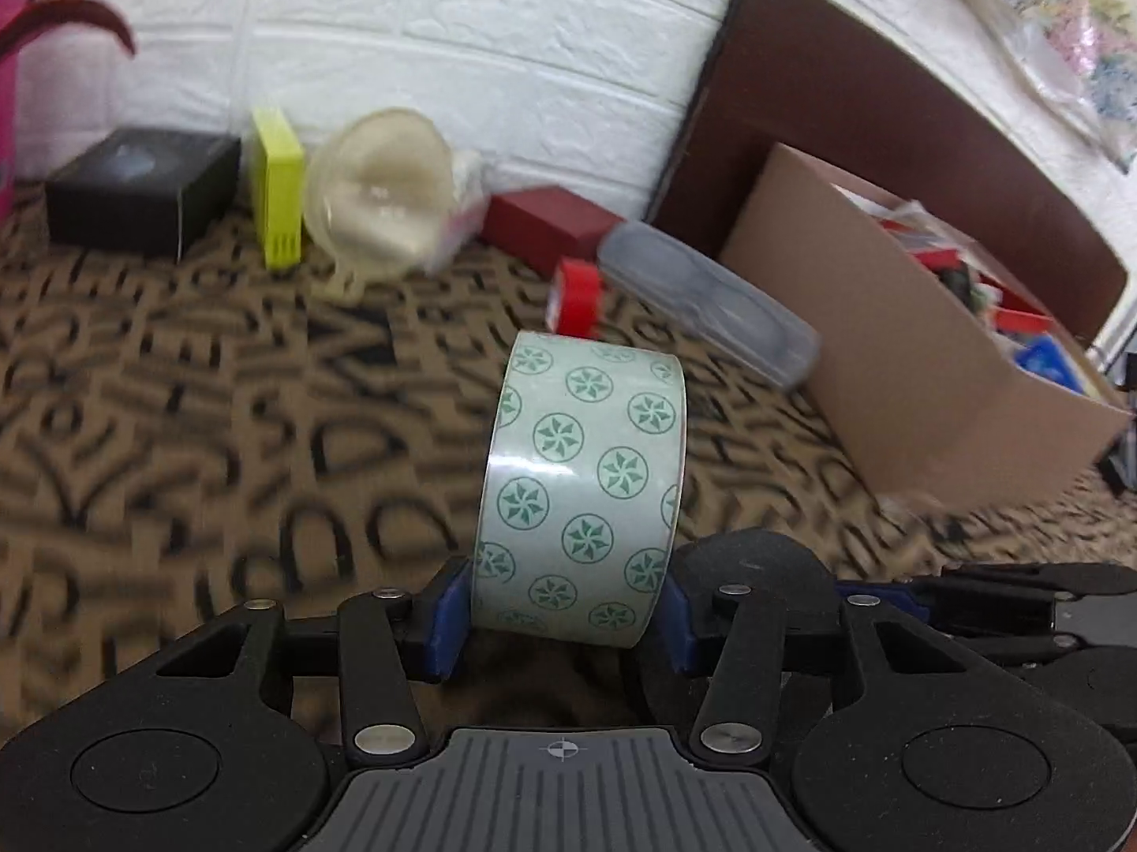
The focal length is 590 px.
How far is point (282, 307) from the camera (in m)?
0.271
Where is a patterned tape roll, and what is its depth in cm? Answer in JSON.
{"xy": [585, 483], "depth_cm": 12.3}
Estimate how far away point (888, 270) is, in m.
0.301
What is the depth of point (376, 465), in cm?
22.1
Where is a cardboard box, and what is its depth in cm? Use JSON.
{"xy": [921, 365], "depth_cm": 28.0}
